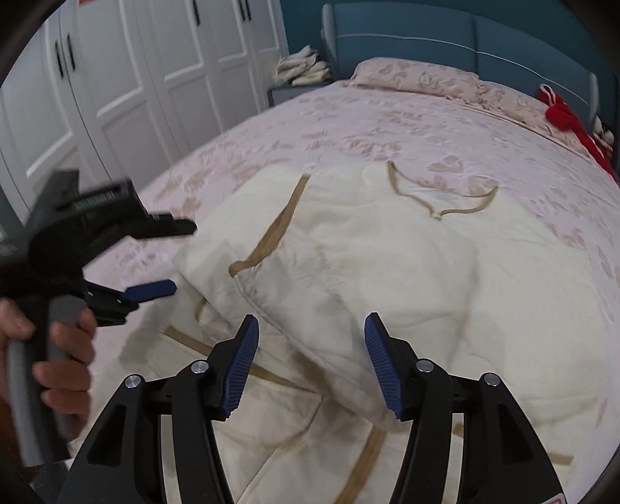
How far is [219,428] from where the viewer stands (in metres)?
0.136

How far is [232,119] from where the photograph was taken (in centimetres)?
127.3

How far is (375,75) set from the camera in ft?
2.856

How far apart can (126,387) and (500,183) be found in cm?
53.3

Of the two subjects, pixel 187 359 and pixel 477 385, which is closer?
pixel 477 385

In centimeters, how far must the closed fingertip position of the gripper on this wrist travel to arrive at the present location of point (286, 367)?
5.6

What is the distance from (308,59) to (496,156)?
147.3 centimetres

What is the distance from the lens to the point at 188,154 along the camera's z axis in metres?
1.098

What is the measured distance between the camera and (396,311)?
146mm

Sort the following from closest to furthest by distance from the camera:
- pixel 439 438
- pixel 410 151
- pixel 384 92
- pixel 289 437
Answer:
pixel 439 438
pixel 289 437
pixel 410 151
pixel 384 92

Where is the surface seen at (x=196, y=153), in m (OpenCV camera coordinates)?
(-0.304, -0.285, 0.542)

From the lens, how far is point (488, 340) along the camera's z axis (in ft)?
0.506

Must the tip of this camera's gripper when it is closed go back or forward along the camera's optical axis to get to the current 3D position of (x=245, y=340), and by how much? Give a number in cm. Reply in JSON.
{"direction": "back", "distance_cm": 3.4}

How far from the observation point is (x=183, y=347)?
0.186 meters

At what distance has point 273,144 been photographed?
0.510 m

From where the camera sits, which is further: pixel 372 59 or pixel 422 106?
pixel 372 59

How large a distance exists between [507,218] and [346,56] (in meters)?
1.502

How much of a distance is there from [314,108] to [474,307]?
0.782 m

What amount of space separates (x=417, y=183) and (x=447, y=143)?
236mm

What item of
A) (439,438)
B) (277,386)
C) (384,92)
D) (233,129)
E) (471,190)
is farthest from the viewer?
(384,92)

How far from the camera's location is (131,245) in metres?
0.331

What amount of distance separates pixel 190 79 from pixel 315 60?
86.8 cm

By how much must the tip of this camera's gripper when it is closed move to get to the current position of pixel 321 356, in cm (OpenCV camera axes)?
(0.5, 1.5, -0.8)

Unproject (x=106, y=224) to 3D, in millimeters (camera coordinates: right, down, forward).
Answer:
(-128, -23, 109)

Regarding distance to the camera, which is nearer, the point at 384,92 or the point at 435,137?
the point at 435,137

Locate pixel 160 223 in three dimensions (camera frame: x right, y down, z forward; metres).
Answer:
(-0.108, -0.027, 0.147)

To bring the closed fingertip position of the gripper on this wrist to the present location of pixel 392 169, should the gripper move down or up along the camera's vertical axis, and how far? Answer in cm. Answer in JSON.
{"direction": "up", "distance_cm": 17.9}
